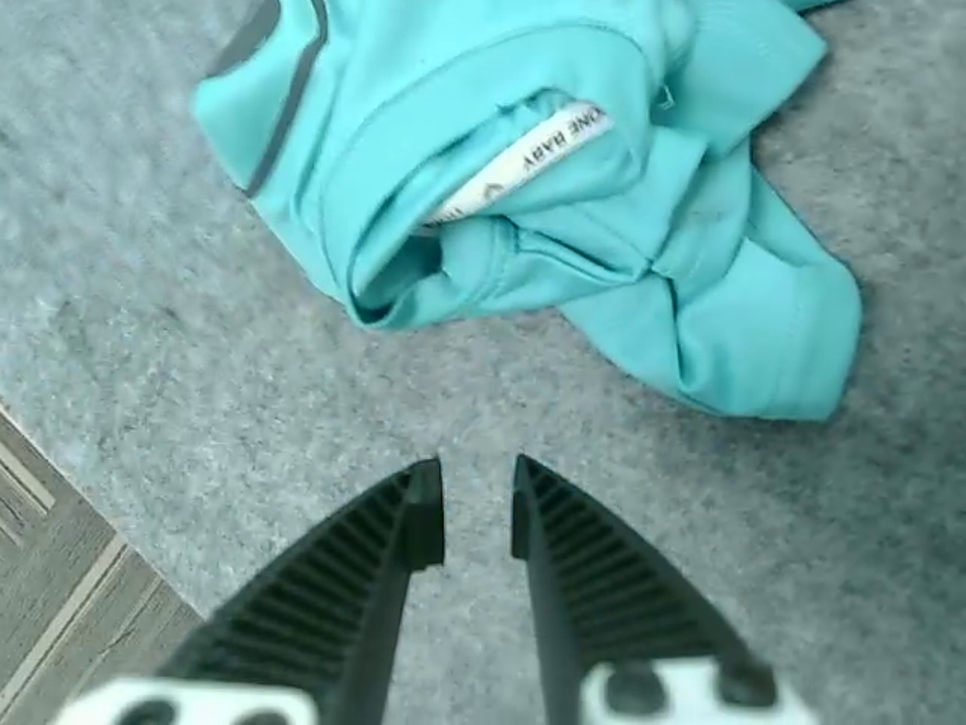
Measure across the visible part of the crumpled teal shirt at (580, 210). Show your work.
Actual size ≈ 16.3 cm
Endpoints: (257, 210), (791, 210)
Size in pixels = 791 − 257 = 534 px
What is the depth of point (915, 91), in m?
0.197
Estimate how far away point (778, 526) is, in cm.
20.4
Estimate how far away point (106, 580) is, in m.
1.054
